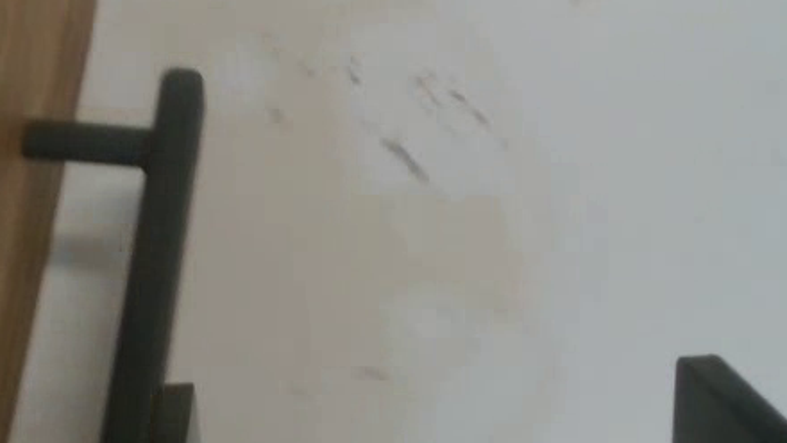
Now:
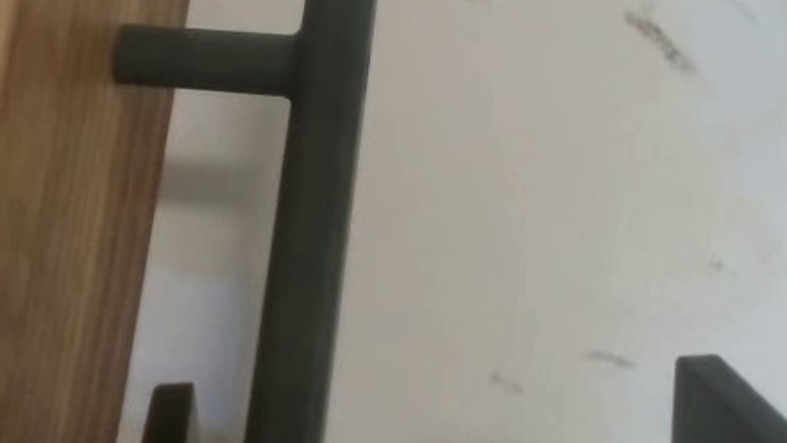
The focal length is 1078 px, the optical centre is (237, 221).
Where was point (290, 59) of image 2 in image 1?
[146, 145]
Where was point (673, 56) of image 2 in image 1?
[415, 170]
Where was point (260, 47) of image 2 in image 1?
[125, 135]
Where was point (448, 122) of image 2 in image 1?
[260, 209]
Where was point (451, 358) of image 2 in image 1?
[258, 373]
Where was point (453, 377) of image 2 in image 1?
[259, 387]
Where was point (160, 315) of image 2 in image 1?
[42, 344]
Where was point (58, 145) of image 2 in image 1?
out of view
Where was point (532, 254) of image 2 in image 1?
[317, 301]
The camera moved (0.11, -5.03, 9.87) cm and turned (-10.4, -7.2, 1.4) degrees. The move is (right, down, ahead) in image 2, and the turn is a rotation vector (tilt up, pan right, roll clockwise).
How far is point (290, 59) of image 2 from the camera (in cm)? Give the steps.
Same point in image 1: (146, 145)
Lens distortion: small
With the camera's turn undone = (146, 145) rotated by (10.4, 7.2, -1.4) degrees = (277, -56)
Shift in y = -56 - 59 = -115 px
Pixels from centre = -56 - 221 = -277 px
Depth = (focal length * move down - pixels from centre * move ahead) / shift = (1078 * (-5.03) - (-277) * 9.87) / (-115) = (-5422.34 - (-2733.99)) / (-115) = -2688.35 / (-115) = 23.4 cm
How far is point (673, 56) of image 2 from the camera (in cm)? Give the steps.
Same point in image 1: (415, 170)
Lens distortion: small
With the camera's turn undone = (415, 170) rotated by (10.4, 7.2, -1.4) degrees = (561, -41)
Shift in x = 561 - 673 = -112 px
Pixels from centre = 561 - 237 = 324 px
Depth = (focal length * move right - pixels from centre * move ahead) / shift = (1078 * 0.11 - 324 * 9.87) / (-112) = (118.58 - 3197.88) / (-112) = -3079.3 / (-112) = 27.5 cm
